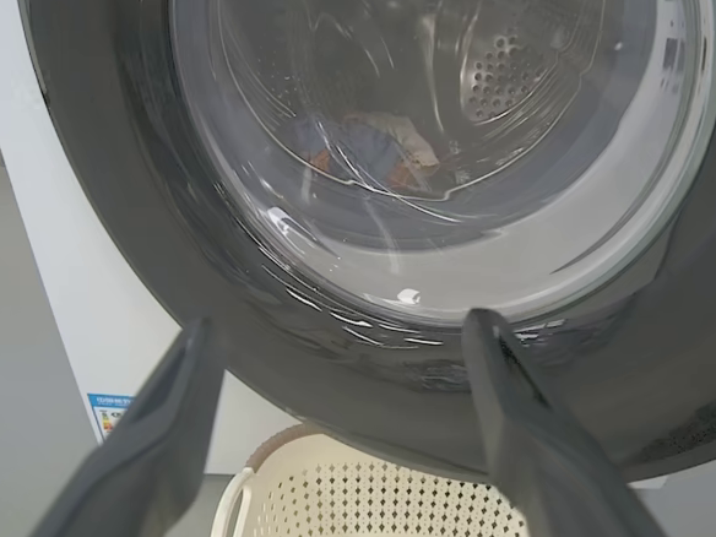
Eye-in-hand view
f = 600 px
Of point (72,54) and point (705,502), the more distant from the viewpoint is point (705,502).
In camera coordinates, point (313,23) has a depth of 375 millimetres.
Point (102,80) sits 350 millimetres from the camera.
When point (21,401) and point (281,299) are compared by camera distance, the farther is point (21,401).
